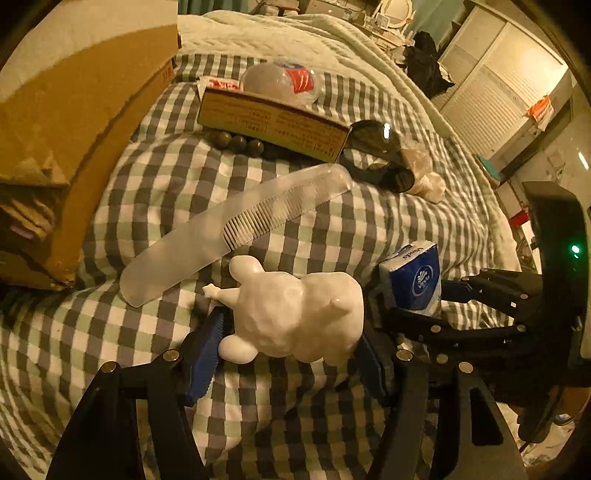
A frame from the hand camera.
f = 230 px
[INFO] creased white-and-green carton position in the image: Creased white-and-green carton not visible
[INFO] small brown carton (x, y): <273, 126>
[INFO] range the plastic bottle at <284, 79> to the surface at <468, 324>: 29.9 centimeters
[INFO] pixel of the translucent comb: <236, 229>
